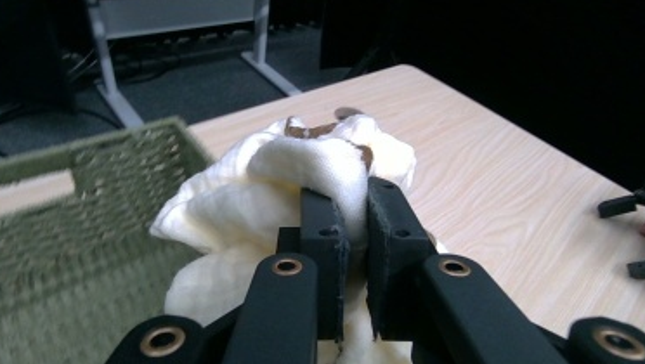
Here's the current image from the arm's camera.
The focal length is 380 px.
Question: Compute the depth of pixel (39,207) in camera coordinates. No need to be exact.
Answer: 28 centimetres

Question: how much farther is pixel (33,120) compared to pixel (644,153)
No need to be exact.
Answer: 53 centimetres

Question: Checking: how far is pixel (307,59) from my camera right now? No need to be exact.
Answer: 217 centimetres

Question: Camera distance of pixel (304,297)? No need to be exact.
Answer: 6 centimetres

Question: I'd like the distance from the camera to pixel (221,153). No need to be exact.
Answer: 47 centimetres

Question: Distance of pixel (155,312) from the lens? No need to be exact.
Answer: 31 centimetres

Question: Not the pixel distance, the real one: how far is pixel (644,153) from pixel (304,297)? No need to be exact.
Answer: 119 centimetres

